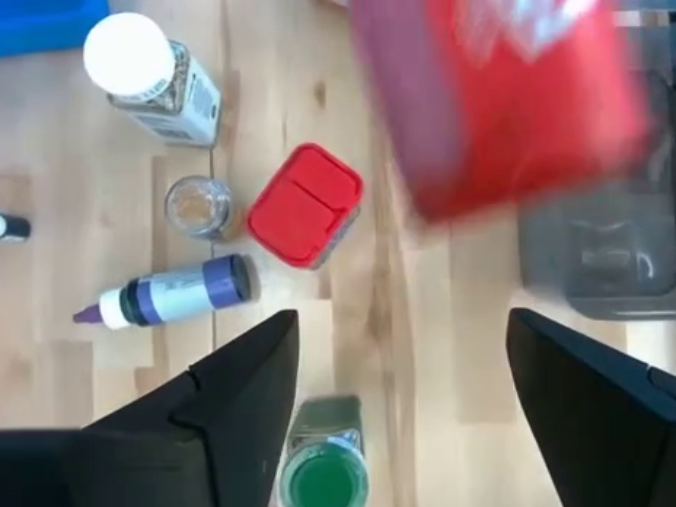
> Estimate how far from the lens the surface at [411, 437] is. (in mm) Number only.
342
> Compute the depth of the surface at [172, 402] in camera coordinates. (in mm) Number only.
65
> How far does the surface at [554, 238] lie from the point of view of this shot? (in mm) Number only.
348
